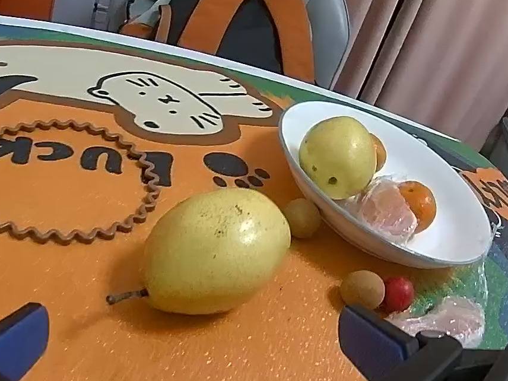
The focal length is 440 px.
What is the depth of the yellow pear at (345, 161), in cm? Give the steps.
Actual size ≈ 5.9 cm
Endpoints: (313, 125), (366, 185)
Size in the image = √((366 − 313)² + (185 − 125)²) = 80 px
Depth = focal length × actual size ÷ size in the image = 440 × 5.9 ÷ 80 = 32.5 cm
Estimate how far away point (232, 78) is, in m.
0.488
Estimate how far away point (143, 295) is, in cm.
20.9
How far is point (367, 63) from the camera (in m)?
1.567
